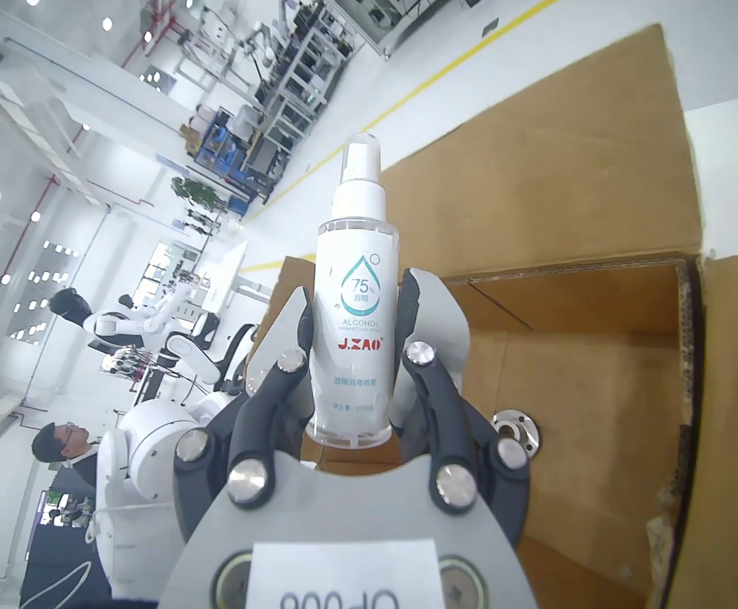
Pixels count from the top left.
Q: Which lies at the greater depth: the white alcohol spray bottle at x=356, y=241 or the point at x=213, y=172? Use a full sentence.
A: Of the white alcohol spray bottle at x=356, y=241 and the point at x=213, y=172, the more remote from the camera is the point at x=213, y=172.
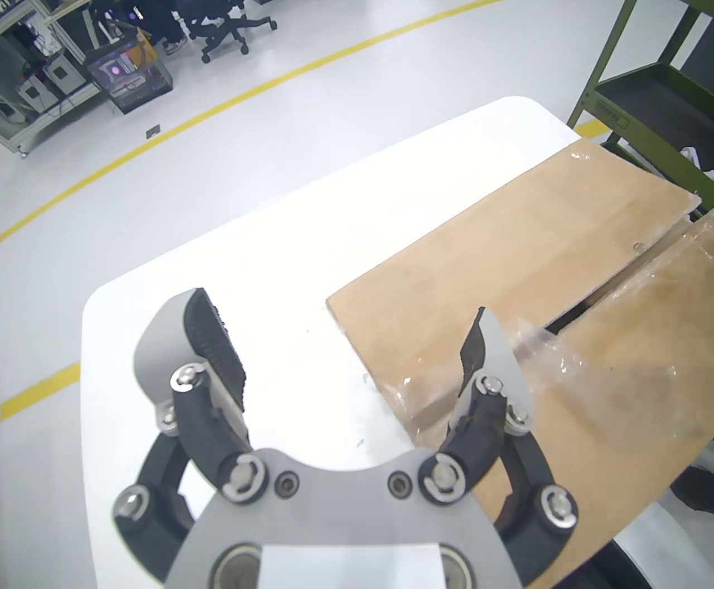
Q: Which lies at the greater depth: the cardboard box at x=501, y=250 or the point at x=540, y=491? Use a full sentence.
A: Of the cardboard box at x=501, y=250 and the point at x=540, y=491, the more remote from the camera is the cardboard box at x=501, y=250.
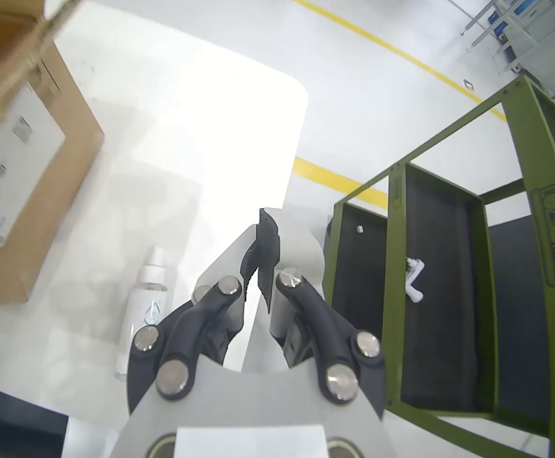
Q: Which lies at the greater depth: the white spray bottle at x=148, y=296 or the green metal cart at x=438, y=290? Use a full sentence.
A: Of the white spray bottle at x=148, y=296 and the green metal cart at x=438, y=290, the more remote from the camera is the green metal cart.
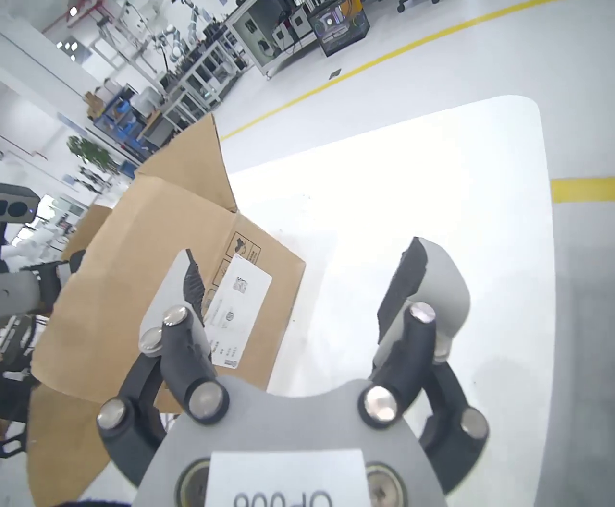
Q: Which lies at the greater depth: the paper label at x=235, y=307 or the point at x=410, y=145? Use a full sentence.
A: Of the paper label at x=235, y=307 and the point at x=410, y=145, the more remote from the camera is the point at x=410, y=145.
